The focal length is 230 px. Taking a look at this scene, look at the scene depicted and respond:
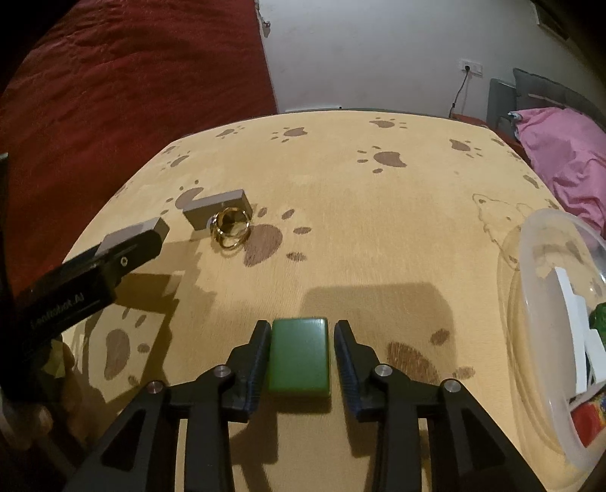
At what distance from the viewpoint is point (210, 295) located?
15.9 cm

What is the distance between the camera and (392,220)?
0.585ft

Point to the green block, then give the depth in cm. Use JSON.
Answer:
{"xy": [299, 356], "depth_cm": 10.3}

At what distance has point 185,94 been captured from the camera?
1.706 feet

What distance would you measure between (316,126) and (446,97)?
1.499 meters

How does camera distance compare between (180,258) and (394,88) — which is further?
(394,88)

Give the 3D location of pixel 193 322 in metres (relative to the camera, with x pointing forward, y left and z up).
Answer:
(0.146, 0.076, -0.038)

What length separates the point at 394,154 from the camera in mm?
246

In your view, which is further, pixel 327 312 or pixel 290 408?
pixel 327 312

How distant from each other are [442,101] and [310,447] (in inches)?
71.93

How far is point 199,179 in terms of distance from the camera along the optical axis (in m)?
0.280

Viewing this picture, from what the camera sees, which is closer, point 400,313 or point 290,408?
point 290,408

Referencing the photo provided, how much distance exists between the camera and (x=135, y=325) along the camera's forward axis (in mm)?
150

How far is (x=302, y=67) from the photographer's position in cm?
113.7

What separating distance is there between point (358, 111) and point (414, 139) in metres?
0.160

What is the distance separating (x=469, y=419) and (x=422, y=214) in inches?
6.57

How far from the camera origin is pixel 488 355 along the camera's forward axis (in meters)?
0.100

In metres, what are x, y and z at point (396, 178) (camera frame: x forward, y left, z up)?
(0.214, -0.095, 0.090)
